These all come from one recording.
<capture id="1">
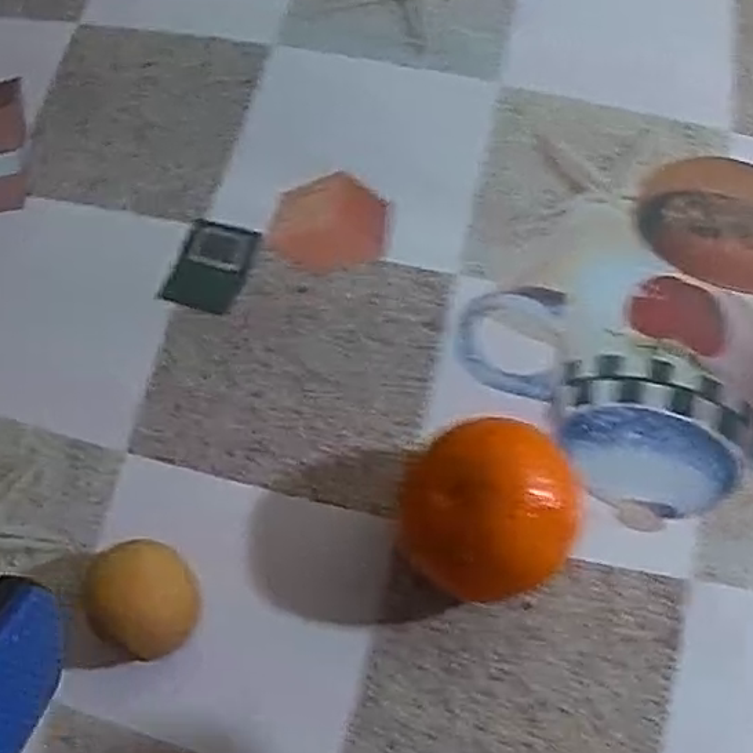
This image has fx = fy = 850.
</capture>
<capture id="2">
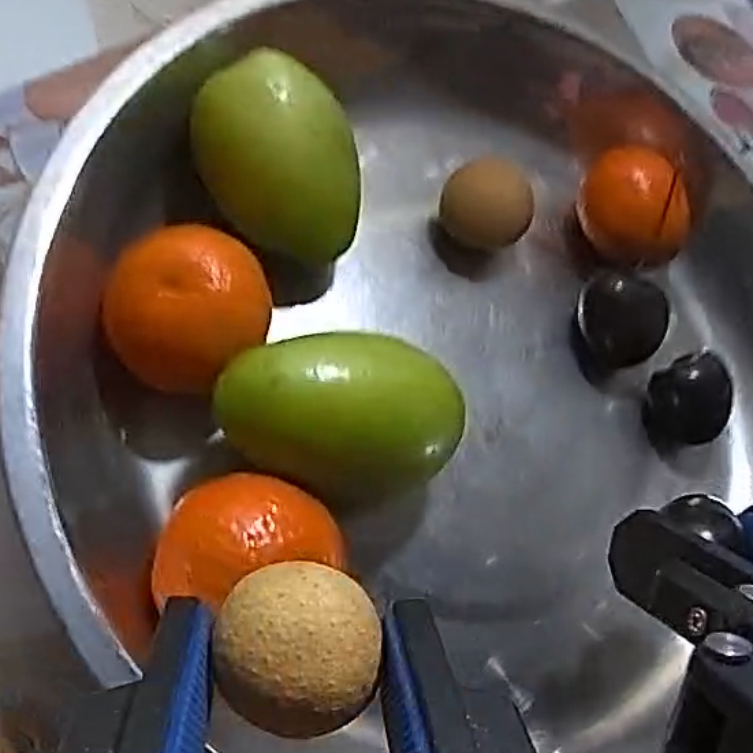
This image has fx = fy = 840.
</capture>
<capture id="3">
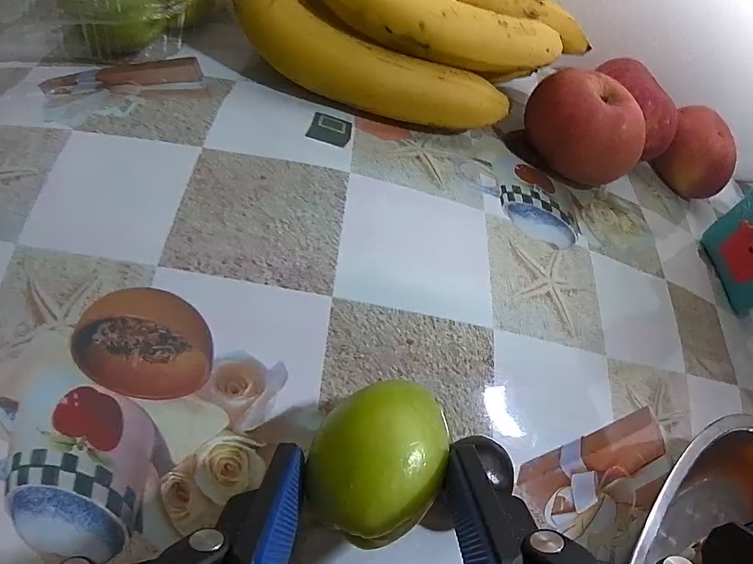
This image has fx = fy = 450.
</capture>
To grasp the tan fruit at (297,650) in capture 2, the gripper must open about one inch.
